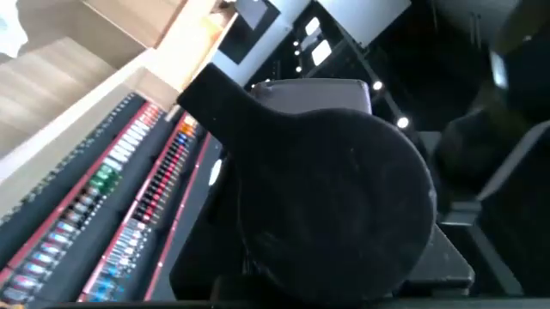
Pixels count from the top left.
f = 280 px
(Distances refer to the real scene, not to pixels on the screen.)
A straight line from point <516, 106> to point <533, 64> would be 0.036 meters long.
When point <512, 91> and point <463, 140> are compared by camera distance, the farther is point <463, 140>.
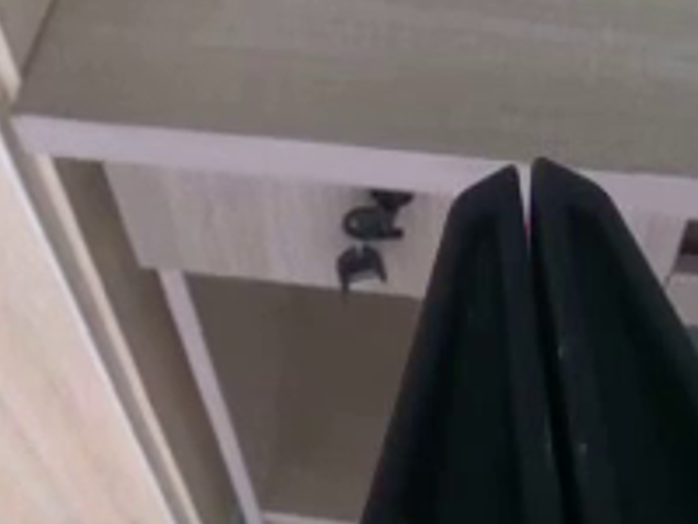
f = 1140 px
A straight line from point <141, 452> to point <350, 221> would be 0.358 meters long.
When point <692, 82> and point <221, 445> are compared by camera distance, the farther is point <221, 445>.
